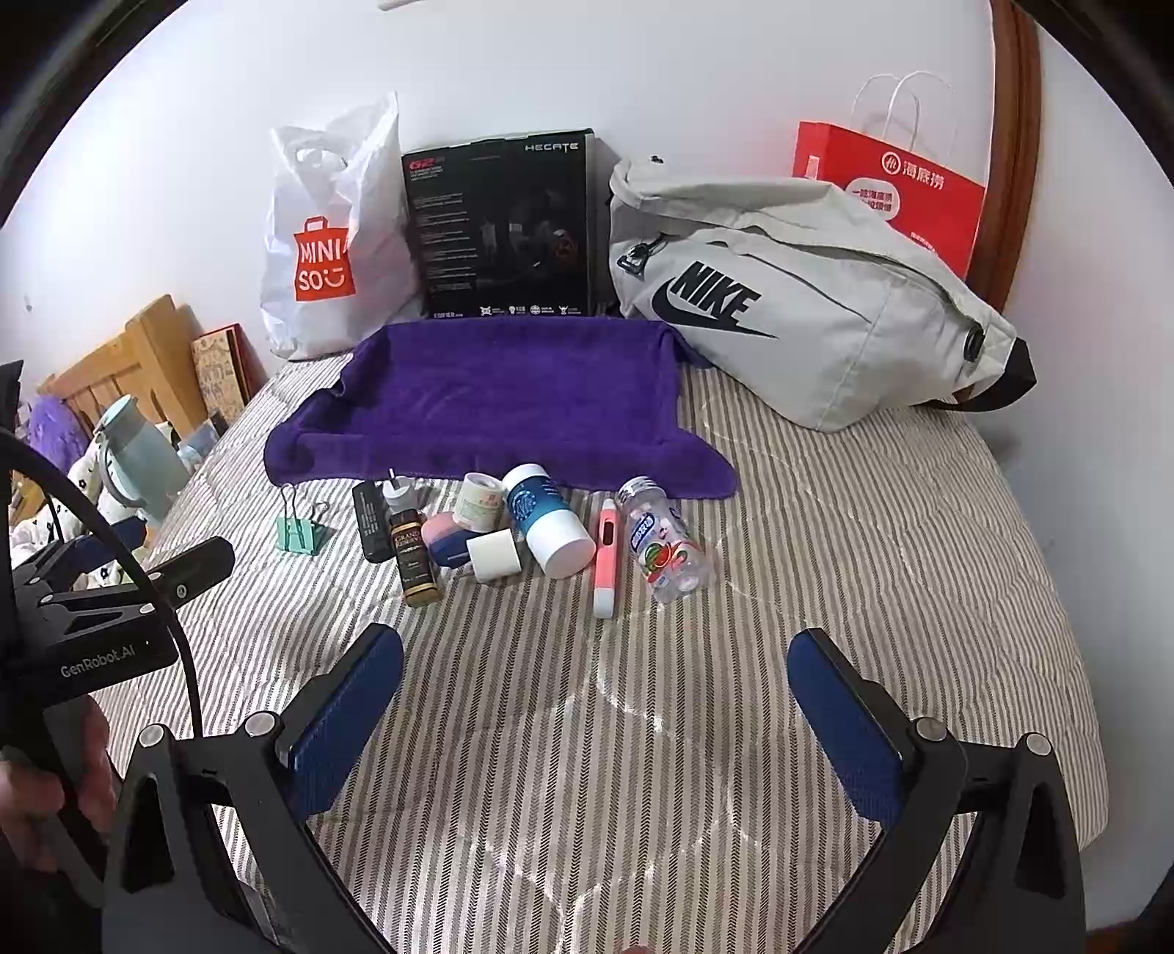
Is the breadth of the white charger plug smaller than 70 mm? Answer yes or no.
yes

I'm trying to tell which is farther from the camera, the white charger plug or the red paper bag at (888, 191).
red paper bag

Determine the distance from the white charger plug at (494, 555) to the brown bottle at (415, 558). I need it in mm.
62

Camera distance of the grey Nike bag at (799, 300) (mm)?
316

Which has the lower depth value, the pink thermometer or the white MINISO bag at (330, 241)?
pink thermometer

